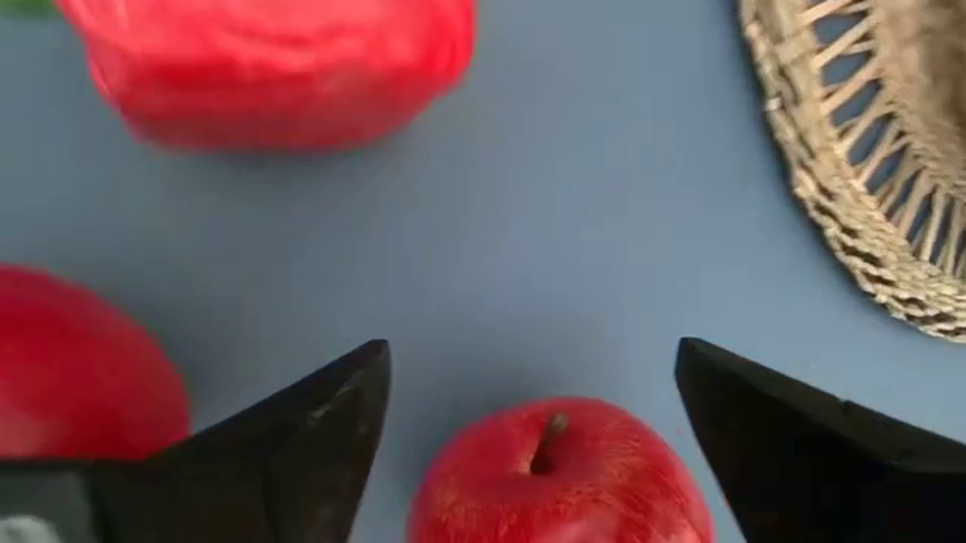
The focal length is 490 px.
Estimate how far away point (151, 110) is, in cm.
7.8
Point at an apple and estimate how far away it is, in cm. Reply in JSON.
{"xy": [563, 475], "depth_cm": 11.7}
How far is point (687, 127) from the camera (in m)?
0.17
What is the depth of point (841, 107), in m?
0.19
